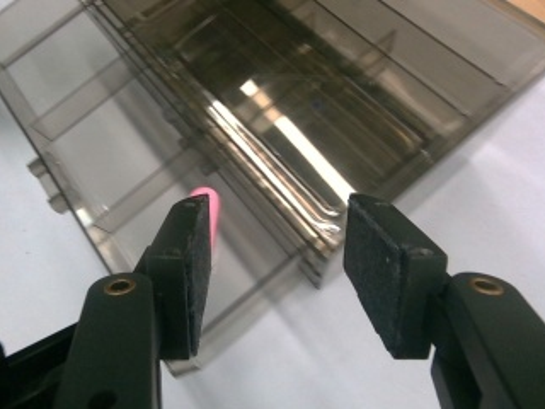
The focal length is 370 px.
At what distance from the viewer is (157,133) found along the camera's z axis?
0.282 meters

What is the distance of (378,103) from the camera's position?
27.2cm

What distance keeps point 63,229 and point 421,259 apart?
259 mm

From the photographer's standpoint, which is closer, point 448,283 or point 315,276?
point 448,283

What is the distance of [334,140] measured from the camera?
0.869 ft

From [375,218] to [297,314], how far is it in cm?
15.0

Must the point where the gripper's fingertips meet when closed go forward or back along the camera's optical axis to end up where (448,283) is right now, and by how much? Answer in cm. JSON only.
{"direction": "back", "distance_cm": 3.8}

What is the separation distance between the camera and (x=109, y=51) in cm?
31.9

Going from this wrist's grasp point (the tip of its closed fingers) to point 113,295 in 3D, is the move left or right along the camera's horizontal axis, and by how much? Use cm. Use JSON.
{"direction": "left", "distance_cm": 3.2}

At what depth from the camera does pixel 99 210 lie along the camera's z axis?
0.862ft

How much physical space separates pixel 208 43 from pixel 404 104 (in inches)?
6.44

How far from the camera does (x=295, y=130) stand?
27.0cm

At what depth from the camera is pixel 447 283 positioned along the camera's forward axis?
75mm

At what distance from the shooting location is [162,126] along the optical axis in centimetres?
28.4

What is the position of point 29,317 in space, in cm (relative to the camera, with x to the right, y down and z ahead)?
(-16.4, 7.7, 23.8)

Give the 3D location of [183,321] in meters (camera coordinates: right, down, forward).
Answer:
(-0.019, 0.024, 0.076)

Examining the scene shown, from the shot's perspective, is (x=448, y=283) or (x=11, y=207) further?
(x=11, y=207)

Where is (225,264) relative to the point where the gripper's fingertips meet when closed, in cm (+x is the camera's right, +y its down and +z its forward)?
(-3.2, 3.1, 12.7)

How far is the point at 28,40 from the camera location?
327 mm

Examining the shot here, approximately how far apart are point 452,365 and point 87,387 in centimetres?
6.2

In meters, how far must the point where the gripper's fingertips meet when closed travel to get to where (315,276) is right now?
0.113

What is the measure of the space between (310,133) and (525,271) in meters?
0.157

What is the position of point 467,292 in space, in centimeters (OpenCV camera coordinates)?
(3.6, 1.6, 7.0)

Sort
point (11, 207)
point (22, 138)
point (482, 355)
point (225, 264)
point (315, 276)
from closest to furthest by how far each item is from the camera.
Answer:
point (482, 355)
point (315, 276)
point (225, 264)
point (11, 207)
point (22, 138)

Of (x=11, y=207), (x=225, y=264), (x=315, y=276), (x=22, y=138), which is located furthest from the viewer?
(x=22, y=138)

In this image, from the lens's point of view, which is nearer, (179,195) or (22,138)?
(179,195)

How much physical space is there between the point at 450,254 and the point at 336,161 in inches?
3.64
